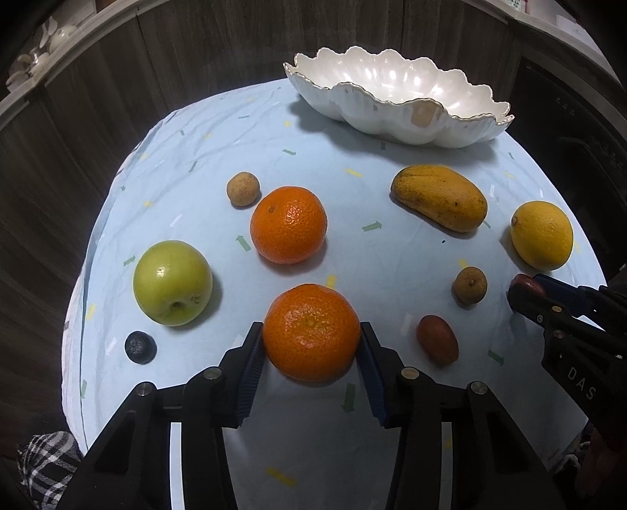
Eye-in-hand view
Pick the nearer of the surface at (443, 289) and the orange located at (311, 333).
the orange located at (311, 333)
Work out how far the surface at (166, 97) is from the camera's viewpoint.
15.7 inches
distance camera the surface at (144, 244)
6.4 inches
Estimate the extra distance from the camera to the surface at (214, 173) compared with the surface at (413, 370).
5.1 inches
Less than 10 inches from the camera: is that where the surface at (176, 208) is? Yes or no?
yes
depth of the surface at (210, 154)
8.6 inches
